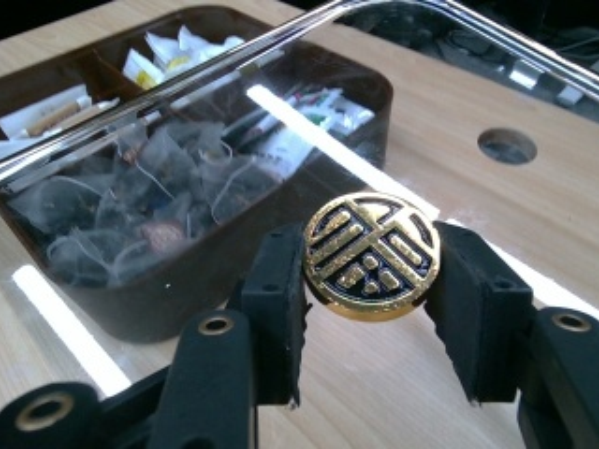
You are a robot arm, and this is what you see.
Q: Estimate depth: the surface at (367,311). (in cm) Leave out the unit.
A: 8.6
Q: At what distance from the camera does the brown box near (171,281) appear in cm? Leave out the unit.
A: 21.5
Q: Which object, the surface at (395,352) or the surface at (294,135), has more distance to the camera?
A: surface at (294,135)
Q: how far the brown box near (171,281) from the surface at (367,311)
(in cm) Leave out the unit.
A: 15.3
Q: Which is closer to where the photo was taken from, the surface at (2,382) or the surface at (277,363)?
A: surface at (277,363)
